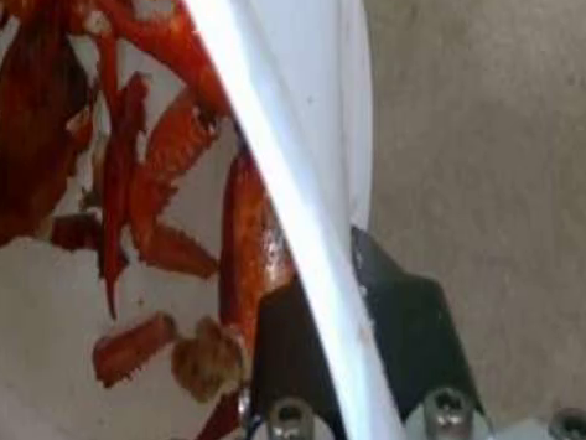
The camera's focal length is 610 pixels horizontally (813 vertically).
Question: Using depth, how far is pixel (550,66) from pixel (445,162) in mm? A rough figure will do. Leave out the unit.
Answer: 154

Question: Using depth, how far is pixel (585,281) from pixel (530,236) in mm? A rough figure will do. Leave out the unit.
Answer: 81

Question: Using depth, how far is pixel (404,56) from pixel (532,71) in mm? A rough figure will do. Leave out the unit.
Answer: 154

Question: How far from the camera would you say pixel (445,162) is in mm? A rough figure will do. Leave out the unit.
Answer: 796

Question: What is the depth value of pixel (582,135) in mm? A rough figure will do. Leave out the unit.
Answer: 732

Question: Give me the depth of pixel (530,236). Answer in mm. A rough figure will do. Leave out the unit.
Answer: 784

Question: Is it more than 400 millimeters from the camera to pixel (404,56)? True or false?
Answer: true

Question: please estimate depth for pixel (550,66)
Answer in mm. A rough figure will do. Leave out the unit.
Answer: 723

